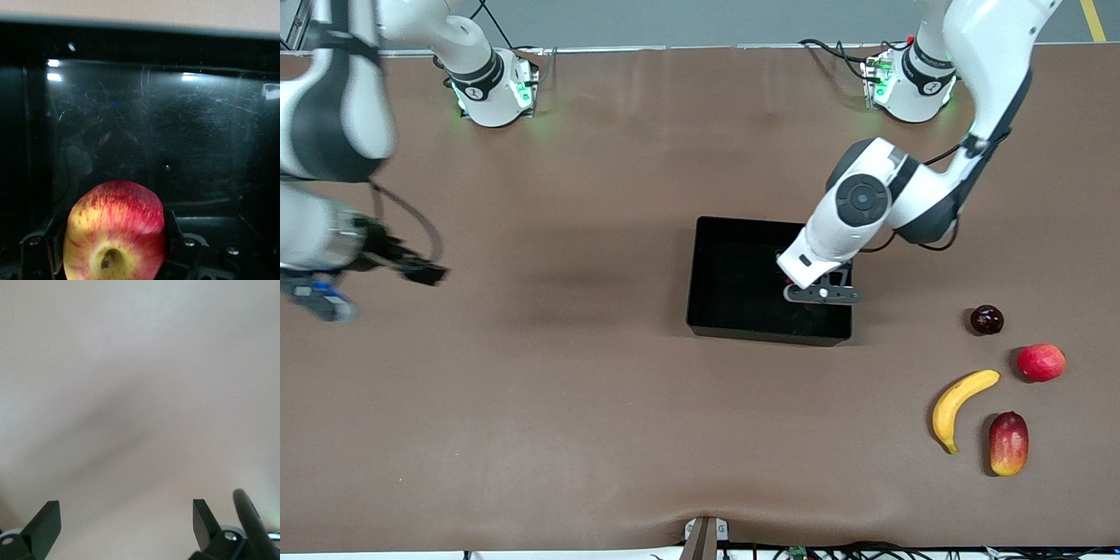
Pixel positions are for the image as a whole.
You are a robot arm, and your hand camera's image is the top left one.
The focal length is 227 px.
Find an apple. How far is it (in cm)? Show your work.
Position in the image: (116, 234)
Edges: (66, 230), (164, 230)
Apparent size = 164 - 66 = 98 px
Physical size ≈ 5.7 cm
Depth = focal length * physical size / apparent size = 227 * 5.7 / 98 = 13.2 cm
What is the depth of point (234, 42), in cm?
14.4
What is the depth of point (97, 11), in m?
0.12
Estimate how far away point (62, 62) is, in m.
0.22
